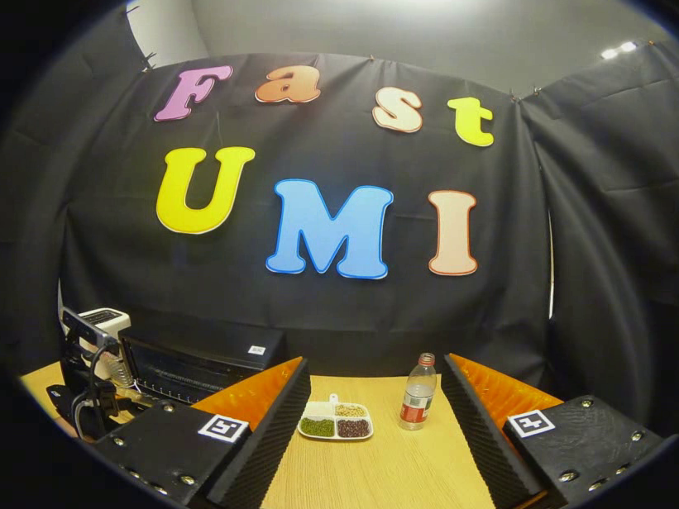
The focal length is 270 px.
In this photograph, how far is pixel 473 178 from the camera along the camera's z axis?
0.764 metres

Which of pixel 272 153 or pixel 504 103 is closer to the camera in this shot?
pixel 272 153

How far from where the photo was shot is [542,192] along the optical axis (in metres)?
0.737

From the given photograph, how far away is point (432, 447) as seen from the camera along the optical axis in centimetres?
35.8

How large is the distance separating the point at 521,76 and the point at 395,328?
1.554 m

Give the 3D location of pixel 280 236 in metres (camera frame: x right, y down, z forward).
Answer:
(-0.157, -0.053, 0.696)

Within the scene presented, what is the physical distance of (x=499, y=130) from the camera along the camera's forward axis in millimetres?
794

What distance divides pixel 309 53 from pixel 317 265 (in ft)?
3.077

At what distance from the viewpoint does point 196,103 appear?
0.704m

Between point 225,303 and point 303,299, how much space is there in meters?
0.223

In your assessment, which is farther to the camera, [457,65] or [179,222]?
[457,65]

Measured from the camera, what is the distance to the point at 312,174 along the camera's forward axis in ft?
2.351

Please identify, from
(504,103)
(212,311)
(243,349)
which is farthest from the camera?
(504,103)

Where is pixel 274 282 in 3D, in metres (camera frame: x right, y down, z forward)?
(-0.175, 0.083, 0.692)

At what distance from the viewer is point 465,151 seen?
770 millimetres

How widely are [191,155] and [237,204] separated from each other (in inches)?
10.50

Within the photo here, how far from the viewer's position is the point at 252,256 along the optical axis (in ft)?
2.265

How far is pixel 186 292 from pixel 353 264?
491mm

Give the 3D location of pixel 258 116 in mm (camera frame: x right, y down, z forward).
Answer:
(-275, -496, 718)

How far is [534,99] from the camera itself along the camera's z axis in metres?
0.716

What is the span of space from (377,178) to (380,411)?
2.292 feet

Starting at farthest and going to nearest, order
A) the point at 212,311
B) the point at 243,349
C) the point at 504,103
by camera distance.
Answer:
1. the point at 504,103
2. the point at 212,311
3. the point at 243,349
